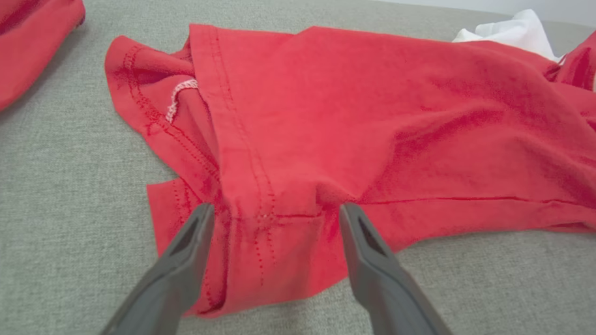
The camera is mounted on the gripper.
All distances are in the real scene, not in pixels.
**Question:** What's the straight distance from the point at (514, 153) over to the point at (463, 154)? No need to be exact.
**Answer:** 3 centimeters

**Question:** What's the straight distance from the point at (193, 67) over to the point at (591, 252)?
[A] 104 centimeters [B] 51 centimeters [C] 25 centimeters
**Answer:** C

**Question:** What's the straight distance from the point at (461, 57) over to the point at (188, 67)?
[A] 9 centimeters [B] 45 centimeters [C] 27 centimeters [D] 16 centimeters
**Answer:** D

**Question:** What's the z-distance of the point at (514, 153) from the camera?
[A] 31 centimeters [B] 11 centimeters [C] 54 centimeters [D] 18 centimeters
**Answer:** D

**Question:** Distance of the point at (461, 57) from the lens?
[A] 19 centimeters [B] 9 centimeters
**Answer:** A

**Question:** Give me the range from the camera to the point at (188, 67).
[A] 18 centimeters [B] 9 centimeters [C] 35 centimeters [D] 5 centimeters
**Answer:** A

